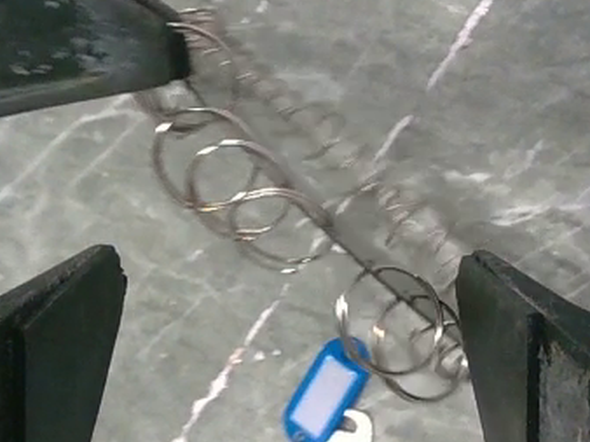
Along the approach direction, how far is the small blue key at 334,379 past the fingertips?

3.2 cm

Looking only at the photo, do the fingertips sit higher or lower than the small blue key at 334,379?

Higher

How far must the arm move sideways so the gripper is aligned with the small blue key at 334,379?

Right: 1.1 cm

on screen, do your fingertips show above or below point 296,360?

Above

